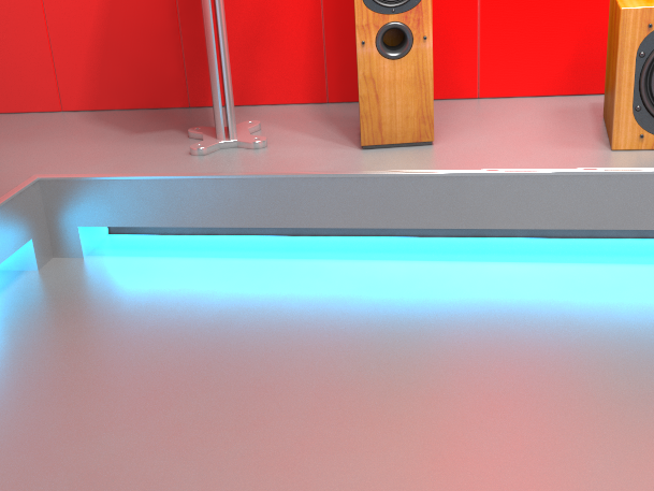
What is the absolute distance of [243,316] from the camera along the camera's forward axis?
7.69 ft

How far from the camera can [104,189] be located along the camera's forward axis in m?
2.68

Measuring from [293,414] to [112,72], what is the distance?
190 centimetres

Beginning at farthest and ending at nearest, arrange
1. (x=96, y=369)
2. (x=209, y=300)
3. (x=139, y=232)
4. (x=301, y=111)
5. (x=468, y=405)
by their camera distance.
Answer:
1. (x=301, y=111)
2. (x=139, y=232)
3. (x=209, y=300)
4. (x=96, y=369)
5. (x=468, y=405)

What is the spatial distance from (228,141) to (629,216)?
1.14 meters

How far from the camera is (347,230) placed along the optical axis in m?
2.81

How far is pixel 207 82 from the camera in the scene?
3.34 m

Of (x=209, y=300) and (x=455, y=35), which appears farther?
(x=455, y=35)

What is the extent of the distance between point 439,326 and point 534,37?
4.11 ft

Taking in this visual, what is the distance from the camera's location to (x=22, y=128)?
130 inches

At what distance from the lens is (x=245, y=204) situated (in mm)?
2617

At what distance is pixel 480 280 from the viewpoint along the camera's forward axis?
2.46 metres

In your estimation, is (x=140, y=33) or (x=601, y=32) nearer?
(x=601, y=32)

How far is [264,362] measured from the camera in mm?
2114

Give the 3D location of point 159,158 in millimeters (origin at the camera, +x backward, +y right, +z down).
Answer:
(-2804, -496, -258)

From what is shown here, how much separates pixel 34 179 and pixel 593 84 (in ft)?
5.74

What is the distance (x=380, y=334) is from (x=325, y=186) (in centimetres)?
51

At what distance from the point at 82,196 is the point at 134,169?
6.7 inches

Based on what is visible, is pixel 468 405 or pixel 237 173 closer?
pixel 468 405

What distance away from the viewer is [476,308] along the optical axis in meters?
2.31

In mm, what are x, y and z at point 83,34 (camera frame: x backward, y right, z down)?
(-3358, -865, -747)

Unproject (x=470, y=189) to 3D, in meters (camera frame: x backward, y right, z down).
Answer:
(-2.48, 0.36, -0.14)

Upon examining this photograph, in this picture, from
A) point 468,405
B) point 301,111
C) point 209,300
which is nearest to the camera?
point 468,405
